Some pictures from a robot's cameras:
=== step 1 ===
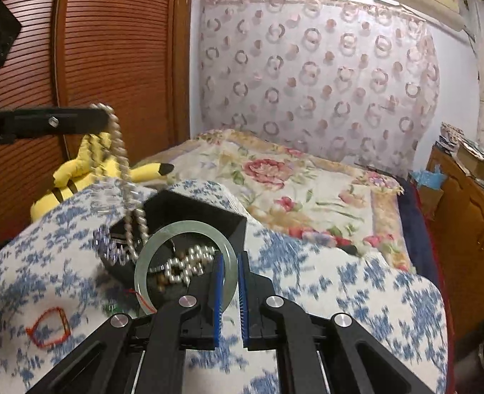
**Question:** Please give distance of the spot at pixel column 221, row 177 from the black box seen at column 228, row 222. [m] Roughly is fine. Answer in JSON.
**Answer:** {"answer_m": 0.77}

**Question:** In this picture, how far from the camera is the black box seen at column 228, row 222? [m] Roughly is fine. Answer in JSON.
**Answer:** {"answer_m": 0.26}

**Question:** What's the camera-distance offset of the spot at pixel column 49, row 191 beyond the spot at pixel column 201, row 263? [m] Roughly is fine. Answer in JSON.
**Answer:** {"answer_m": 0.23}

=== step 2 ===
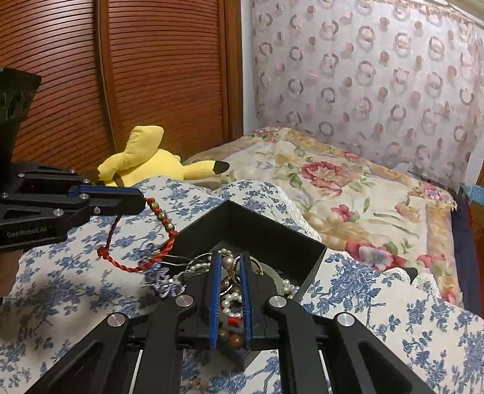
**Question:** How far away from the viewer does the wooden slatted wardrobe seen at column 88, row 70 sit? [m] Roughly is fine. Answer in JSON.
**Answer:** {"answer_m": 0.58}

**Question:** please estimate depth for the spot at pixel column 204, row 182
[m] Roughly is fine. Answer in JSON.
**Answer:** {"answer_m": 0.82}

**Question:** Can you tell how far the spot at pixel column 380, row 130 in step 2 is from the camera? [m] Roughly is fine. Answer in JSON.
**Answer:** {"answer_m": 1.58}

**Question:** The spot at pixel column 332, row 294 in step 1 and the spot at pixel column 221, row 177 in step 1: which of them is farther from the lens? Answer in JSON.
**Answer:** {"answer": "spot at pixel column 221, row 177 in step 1"}

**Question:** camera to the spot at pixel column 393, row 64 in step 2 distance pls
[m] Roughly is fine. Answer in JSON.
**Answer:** {"answer_m": 1.22}

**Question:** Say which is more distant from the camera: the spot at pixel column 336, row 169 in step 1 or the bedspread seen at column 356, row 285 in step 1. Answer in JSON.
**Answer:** {"answer": "spot at pixel column 336, row 169 in step 1"}

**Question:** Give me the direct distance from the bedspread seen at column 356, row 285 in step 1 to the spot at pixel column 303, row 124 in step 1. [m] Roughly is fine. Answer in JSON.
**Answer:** {"answer_m": 1.90}

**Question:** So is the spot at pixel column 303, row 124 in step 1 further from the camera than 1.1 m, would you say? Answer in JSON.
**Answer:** {"answer": true}

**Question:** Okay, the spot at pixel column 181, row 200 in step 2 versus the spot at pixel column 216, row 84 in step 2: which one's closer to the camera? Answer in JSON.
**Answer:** {"answer": "spot at pixel column 181, row 200 in step 2"}

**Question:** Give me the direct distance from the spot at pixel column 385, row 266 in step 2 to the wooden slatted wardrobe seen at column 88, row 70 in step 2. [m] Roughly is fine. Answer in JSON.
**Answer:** {"answer_m": 1.22}

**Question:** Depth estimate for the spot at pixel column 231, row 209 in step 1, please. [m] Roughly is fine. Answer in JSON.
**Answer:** {"answer_m": 0.79}

